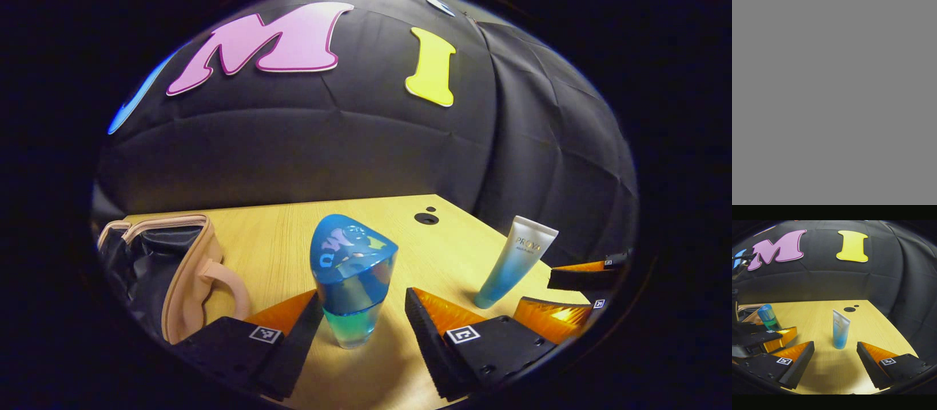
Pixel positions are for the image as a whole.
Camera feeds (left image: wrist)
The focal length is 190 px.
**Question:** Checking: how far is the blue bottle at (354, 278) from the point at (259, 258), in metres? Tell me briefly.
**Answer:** Close to 0.239m.

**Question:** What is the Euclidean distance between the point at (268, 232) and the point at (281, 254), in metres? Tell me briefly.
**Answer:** Somewhere around 0.077m.

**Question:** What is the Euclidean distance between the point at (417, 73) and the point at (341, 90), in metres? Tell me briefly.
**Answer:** 0.188m or so.

